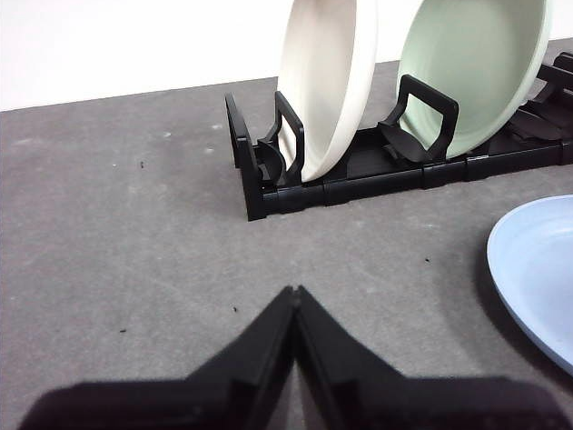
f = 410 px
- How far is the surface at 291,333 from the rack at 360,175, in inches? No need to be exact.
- 11 inches
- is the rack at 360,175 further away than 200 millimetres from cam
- Yes
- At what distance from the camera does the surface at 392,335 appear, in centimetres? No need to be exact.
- 25 centimetres
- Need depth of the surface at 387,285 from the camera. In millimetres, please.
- 290 millimetres
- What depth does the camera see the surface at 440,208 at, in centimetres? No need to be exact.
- 36 centimetres
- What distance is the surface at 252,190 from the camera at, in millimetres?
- 353 millimetres
